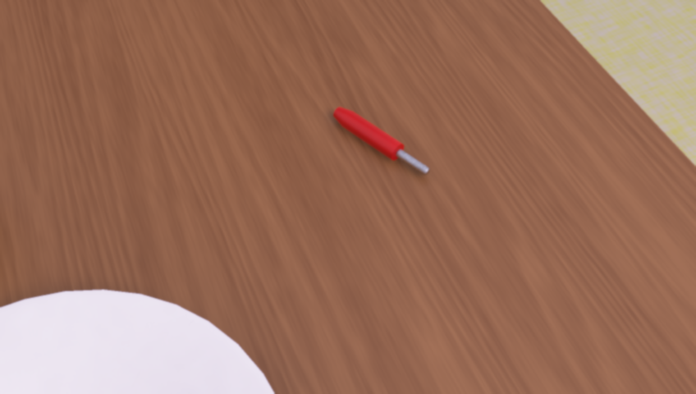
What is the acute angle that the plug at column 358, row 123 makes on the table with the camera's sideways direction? 43°
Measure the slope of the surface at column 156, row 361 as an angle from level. 29°
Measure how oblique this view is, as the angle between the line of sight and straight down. 36°
